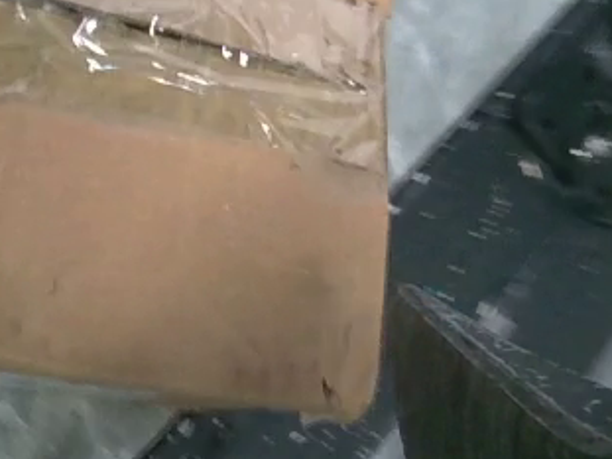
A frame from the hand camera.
From where this photo was taken, how far away is the point at (542, 367), in mm? A rough figure will do.
107
closest to cam between the point at (459, 373) and the point at (339, 383)?
point at (459, 373)
Between the point at (67, 148) and the point at (498, 420), which is further from where the shot was taken?
point at (67, 148)
